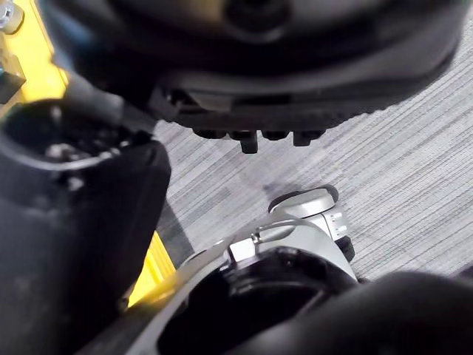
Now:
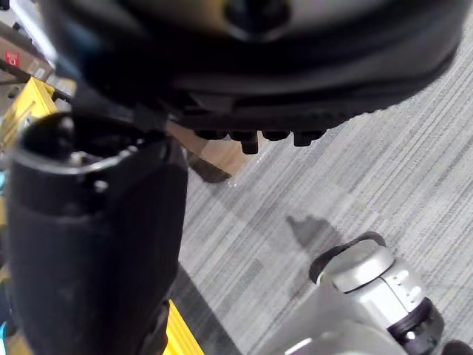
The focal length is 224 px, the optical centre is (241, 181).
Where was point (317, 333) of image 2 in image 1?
[254, 235]
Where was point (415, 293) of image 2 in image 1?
[342, 229]
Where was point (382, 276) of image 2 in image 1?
[322, 213]
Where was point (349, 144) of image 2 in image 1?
hidden
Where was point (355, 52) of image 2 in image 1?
on the gripper
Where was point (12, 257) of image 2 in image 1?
moved
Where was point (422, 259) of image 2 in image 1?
[363, 215]
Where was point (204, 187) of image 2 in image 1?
hidden
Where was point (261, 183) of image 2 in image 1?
hidden
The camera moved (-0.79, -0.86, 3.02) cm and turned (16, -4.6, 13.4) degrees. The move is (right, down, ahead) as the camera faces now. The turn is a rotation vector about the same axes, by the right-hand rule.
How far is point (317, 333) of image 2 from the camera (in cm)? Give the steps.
Match in image 1: (254, 235)
Lens distortion: small
Corrected for the turn = (254, 235) rotated by (-16, 4.6, -13.4) degrees = (296, 301)
Parallax in y = 301 - 333 = -32 px
Pixels from centre = 301 - 181 = 120 px
Depth = (focal length * move down - pixels from centre * move ahead) / parallax = (224 * (-0.86) - 120 * 3.02) / (-32) = (-192.64 - 362.4) / (-32) = -555.04 / (-32) = 17.3 cm
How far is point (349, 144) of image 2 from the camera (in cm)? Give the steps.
Match in image 1: hidden, so can't triangulate
Depth by eye: about 59.0 cm
